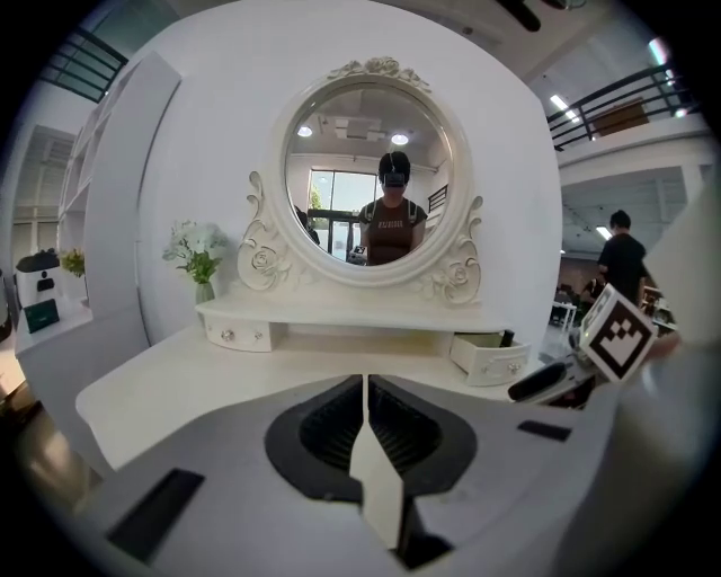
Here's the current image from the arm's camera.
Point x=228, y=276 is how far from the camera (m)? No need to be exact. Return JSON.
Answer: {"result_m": 0.38}
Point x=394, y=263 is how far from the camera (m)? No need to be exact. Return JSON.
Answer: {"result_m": 0.40}
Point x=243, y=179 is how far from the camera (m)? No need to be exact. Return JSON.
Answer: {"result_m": 0.34}
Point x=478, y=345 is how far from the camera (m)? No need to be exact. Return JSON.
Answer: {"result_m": 0.35}
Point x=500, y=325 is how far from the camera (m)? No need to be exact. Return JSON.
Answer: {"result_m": 0.33}
